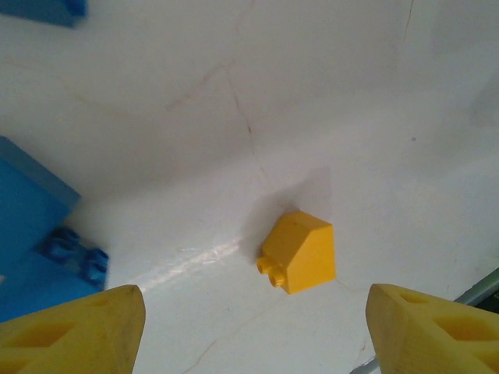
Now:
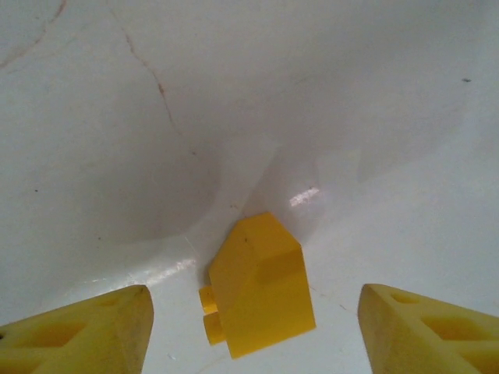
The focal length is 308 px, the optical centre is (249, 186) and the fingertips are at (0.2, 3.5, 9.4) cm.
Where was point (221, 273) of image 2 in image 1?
[276, 245]
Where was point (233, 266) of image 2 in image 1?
[287, 240]
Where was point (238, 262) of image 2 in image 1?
[290, 237]
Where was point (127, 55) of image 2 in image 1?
[234, 108]
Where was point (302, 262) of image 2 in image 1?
[332, 235]
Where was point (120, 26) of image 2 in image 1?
[233, 91]
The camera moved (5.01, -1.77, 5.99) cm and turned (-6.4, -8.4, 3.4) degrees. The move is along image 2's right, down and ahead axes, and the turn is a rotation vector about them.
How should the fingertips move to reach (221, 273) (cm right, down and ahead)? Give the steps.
Match in image 1: (276, 245)
Lens distortion: small
Corrected for the turn = (276, 245) rotated by (6.4, 8.4, -3.4) degrees = (324, 208)
Disparity in x = 324 - 221 = 103 px
Pixels from centre = 324 - 249 = 75 px
Depth = (focal length * move right - pixels from centre * move ahead) / disparity = (308 * 5.01 - 75 * 5.99) / 103 = (1543.08 - 449.25) / 103 = 1093.83 / 103 = 10.6 cm
Right of the camera = (x - centre x) * depth / focal length = (221 - 249) * 10.6 / 308 = -1.0 cm
Down from the camera = (y - centre y) * depth / focal length = (273 - 186) * 10.6 / 308 = 3.0 cm
From the fingertips = (right, down, depth) - fingertips = (-1.0, 3.0, 10.6) - (0.2, 3.5, 9.4) = (-1.2, -0.5, 1.2) cm
Would closing now pinch that exact spot? maybe
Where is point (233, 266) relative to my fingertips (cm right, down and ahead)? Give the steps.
Match in image 1: (287, 240)
Lens distortion: small
Corrected for the turn = (287, 240) rotated by (6.4, 8.4, -3.4) degrees = (335, 202)
Disparity in x = 335 - 233 = 102 px
Pixels from centre = 335 - 249 = 86 px
Depth = (focal length * move right - pixels from centre * move ahead) / disparity = (308 * 5.01 - 86 * 5.99) / 102 = (1543.08 - 515.14) / 102 = 1027.94 / 102 = 10.1 cm
Right of the camera = (x - centre x) * depth / focal length = (233 - 249) * 10.1 / 308 = -0.5 cm
Down from the camera = (y - centre y) * depth / focal length = (266 - 186) * 10.1 / 308 = 2.6 cm
From the fingertips = (right, down, depth) - fingertips = (-0.5, 2.6, 10.1) - (0.2, 3.5, 9.4) = (-0.7, -0.9, 0.7) cm
Would closing now pinch that exact spot? maybe
